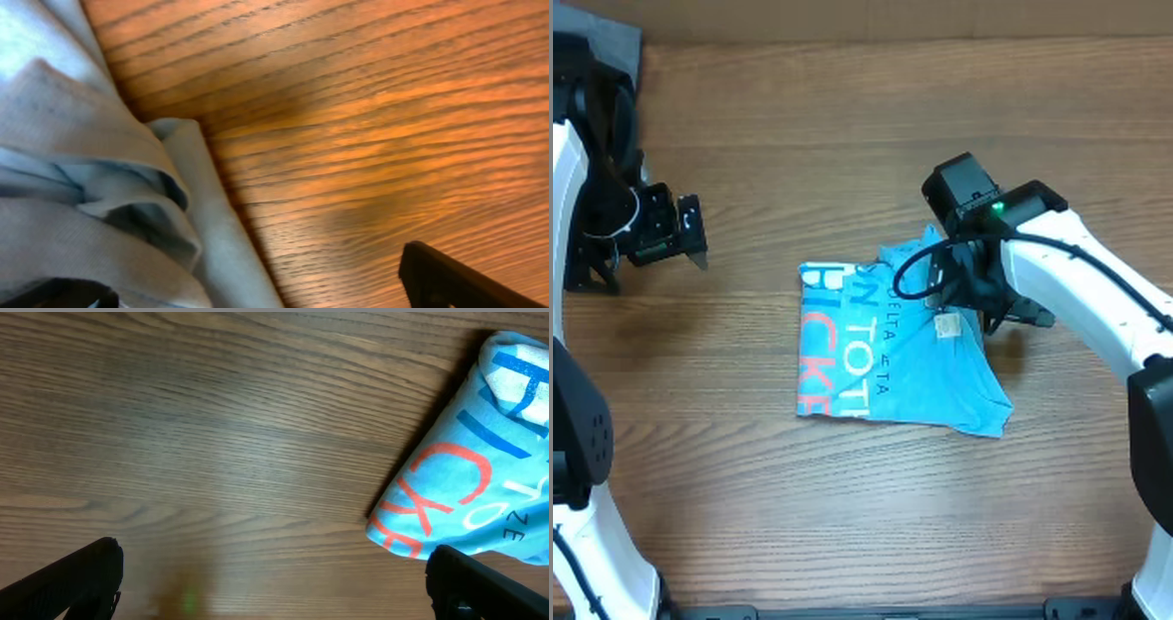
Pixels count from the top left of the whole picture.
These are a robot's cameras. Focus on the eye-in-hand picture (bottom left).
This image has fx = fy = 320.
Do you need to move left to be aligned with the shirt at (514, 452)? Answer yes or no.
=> No.
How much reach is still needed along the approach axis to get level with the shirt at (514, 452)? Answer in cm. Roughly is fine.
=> 13 centimeters.
